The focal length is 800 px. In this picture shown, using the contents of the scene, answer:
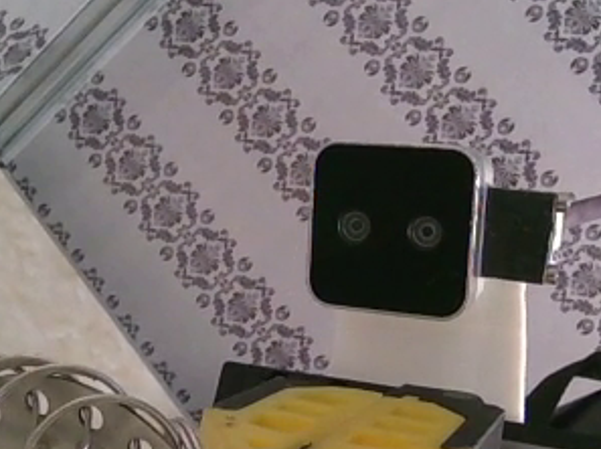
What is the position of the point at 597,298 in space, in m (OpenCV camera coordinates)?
(0.257, 0.064, 0.675)

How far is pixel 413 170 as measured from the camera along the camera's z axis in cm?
19.3

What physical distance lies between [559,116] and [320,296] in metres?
0.541

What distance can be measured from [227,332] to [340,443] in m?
0.649

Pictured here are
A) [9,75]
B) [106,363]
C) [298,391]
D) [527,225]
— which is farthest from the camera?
[9,75]

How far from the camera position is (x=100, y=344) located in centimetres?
66.0

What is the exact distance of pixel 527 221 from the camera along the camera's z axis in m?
0.194

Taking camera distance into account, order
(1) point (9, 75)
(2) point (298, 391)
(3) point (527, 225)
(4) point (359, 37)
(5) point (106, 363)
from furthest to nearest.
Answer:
(1) point (9, 75) → (4) point (359, 37) → (5) point (106, 363) → (3) point (527, 225) → (2) point (298, 391)

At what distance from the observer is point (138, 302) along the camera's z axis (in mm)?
798

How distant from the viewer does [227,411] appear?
0.477 feet

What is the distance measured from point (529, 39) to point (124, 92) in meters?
0.388

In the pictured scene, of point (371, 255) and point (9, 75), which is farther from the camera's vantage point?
point (9, 75)

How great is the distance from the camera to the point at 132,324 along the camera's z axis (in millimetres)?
798

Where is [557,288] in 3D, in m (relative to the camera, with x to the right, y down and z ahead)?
(0.225, 0.056, 0.685)

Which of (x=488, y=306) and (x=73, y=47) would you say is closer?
(x=488, y=306)

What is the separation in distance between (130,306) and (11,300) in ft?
0.658

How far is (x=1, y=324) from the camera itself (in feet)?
1.893

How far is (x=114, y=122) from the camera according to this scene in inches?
31.79

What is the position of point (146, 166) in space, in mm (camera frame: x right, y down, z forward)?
(-150, -55, 797)

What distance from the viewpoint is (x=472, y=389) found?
0.198 m

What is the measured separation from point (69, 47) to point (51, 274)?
0.791 feet

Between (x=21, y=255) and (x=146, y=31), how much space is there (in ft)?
0.865

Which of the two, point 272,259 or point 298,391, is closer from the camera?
point 298,391
